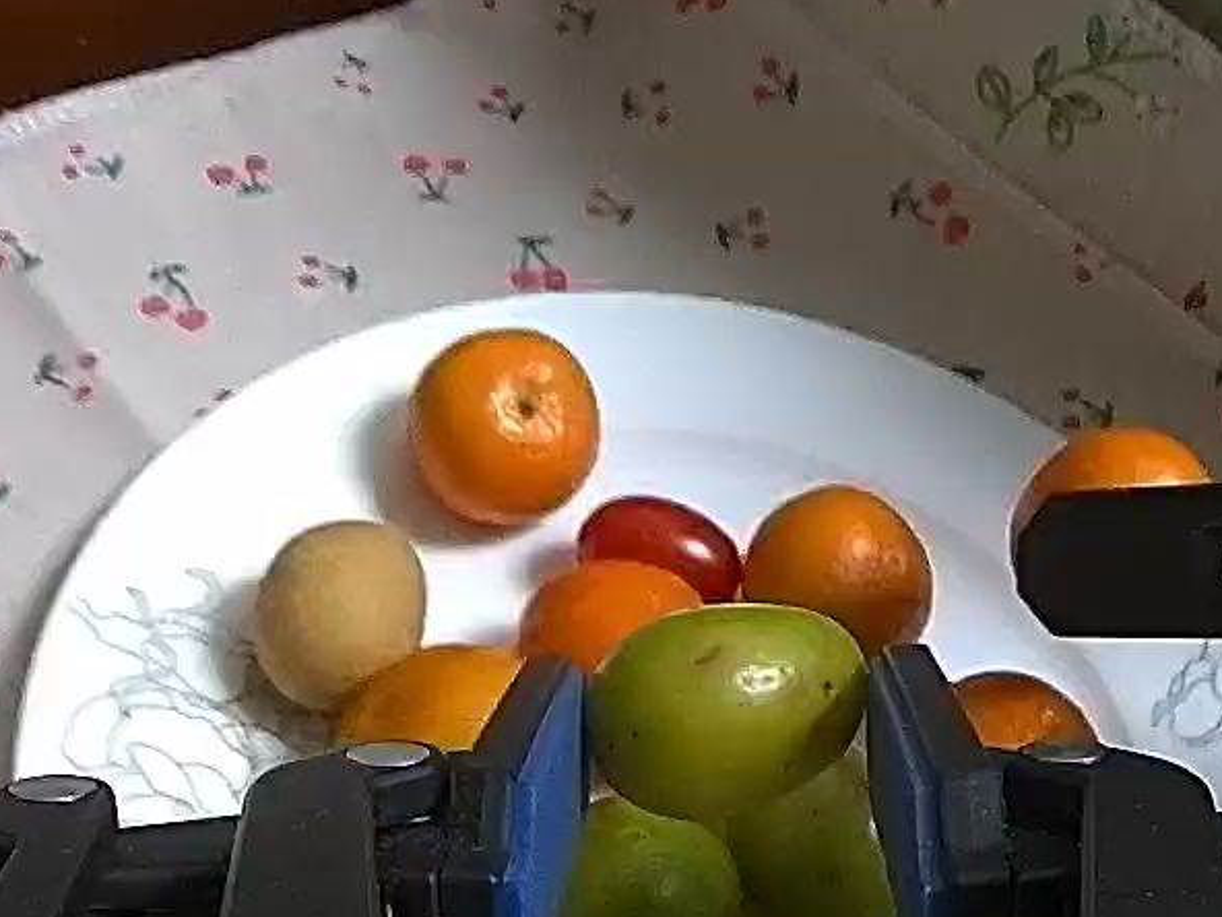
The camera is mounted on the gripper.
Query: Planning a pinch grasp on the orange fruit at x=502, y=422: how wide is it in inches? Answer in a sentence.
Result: It's about 1.3 inches across.
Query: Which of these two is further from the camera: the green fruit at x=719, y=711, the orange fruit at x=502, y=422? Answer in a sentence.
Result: The orange fruit is the more distant one.
